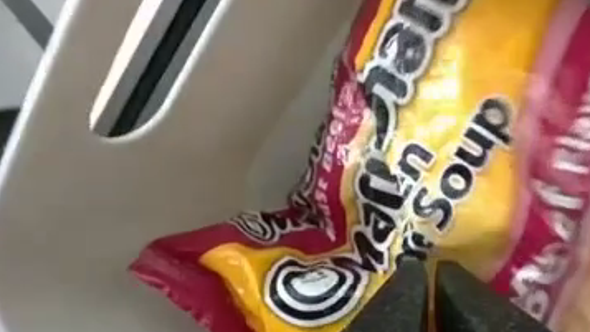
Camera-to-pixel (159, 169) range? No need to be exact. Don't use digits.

five inches

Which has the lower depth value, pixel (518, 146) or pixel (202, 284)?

pixel (518, 146)

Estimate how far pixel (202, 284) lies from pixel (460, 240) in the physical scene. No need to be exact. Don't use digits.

two inches

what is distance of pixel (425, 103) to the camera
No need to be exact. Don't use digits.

four inches

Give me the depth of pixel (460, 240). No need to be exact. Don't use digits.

four inches

